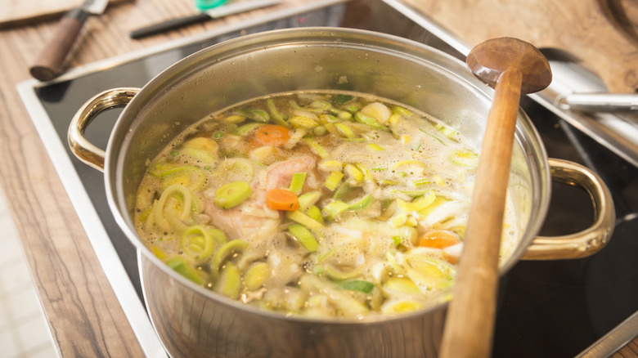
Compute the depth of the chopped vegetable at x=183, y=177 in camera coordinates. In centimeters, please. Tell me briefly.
Close to 39.9 centimetres.
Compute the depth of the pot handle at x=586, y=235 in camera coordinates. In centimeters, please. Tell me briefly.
Close to 29.5 centimetres.
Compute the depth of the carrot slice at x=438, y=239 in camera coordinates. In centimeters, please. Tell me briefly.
Close to 36.6 centimetres.
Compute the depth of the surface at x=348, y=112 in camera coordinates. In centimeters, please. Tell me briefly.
Close to 47.2 centimetres.
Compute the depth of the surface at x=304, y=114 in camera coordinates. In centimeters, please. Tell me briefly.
Close to 46.3 centimetres.
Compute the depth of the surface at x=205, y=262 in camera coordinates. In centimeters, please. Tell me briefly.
Close to 34.7 centimetres.
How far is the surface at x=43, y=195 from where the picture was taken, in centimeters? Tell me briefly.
Maybe 42.8 centimetres.
